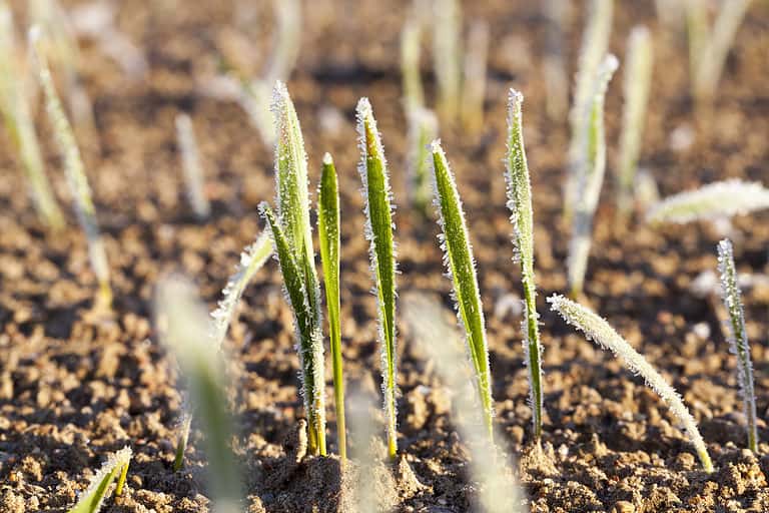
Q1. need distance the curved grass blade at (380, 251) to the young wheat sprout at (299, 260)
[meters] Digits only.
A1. 0.019

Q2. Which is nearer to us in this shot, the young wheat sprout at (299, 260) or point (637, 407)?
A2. young wheat sprout at (299, 260)

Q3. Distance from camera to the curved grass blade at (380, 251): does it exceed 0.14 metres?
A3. Yes.

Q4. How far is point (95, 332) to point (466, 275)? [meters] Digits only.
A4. 0.135

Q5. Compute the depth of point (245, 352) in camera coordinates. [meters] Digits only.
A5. 0.351

